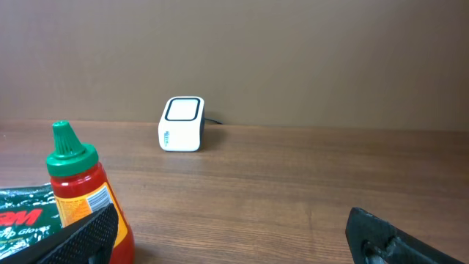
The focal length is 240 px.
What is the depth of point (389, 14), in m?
0.493
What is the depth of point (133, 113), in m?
0.665
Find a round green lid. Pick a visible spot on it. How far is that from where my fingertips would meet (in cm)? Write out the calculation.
Where the fingertips would meet: at (231, 218), depth ≈ 9.5 cm
Round green lid: at (74, 157), depth ≈ 20.8 cm
Forward = object depth - fingertip depth = 20.8 - 9.5 = 11.3 cm
Right of the fingertips ≈ -13.9 cm
Down from the fingertips ≈ -1.2 cm
Total distance = sqrt(forward^2 + right^2 + down^2) = sqrt(11.3^2 + (-13.9)^2 + (-1.2)^2) = 18.0 cm
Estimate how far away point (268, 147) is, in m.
0.527
